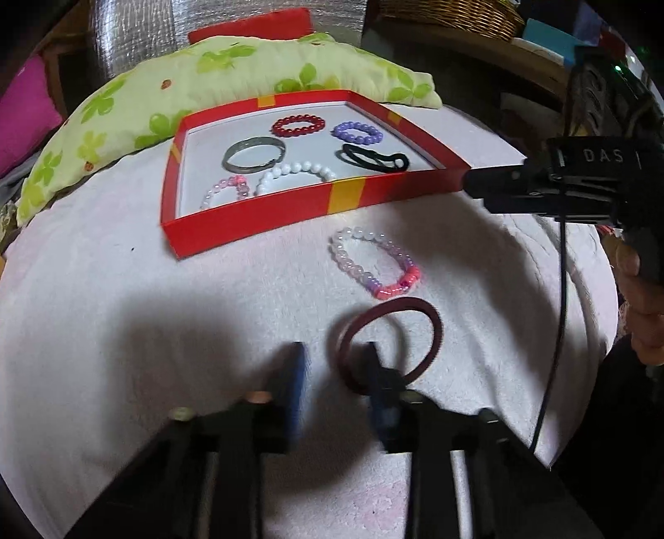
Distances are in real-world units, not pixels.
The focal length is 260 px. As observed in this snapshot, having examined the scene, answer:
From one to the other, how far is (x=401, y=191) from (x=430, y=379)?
14.4cm

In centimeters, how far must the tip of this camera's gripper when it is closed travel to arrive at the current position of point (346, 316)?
2.1

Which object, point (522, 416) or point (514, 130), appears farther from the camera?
point (514, 130)

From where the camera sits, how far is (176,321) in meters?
0.131

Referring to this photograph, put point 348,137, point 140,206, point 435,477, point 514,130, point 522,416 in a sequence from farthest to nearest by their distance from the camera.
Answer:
point 514,130
point 348,137
point 140,206
point 522,416
point 435,477

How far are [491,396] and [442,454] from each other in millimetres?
94

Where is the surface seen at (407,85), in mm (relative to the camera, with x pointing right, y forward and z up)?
(148, 369, 391)

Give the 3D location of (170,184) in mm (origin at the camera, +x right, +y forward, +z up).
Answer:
(-135, 170, 83)

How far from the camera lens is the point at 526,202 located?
135 millimetres

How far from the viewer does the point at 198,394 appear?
0.360 feet

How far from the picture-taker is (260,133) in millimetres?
258

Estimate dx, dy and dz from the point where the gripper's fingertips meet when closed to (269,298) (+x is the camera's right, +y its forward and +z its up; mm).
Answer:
(-35, 13, 27)

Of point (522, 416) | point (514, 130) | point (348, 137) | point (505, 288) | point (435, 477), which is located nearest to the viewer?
point (435, 477)

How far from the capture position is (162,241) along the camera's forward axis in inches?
6.50

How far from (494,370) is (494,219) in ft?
0.498

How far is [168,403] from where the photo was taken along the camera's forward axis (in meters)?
0.104

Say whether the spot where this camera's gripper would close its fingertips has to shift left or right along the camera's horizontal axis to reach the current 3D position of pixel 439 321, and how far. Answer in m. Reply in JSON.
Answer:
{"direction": "right", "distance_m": 0.063}

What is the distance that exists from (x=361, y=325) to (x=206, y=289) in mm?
96

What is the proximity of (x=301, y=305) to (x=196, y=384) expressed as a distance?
0.073m

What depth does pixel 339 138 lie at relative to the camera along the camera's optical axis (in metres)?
0.254

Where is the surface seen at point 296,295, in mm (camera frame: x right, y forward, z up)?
(-20, 145, -7)

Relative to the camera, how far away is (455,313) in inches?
5.71

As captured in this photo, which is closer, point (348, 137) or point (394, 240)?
point (394, 240)

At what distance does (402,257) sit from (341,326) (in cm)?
6.5

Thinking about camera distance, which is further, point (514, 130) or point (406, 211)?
point (514, 130)

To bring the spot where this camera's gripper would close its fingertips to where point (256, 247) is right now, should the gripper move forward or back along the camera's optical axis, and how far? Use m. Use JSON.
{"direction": "forward", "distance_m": 0.033}

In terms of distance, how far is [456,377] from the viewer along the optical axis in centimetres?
12.4
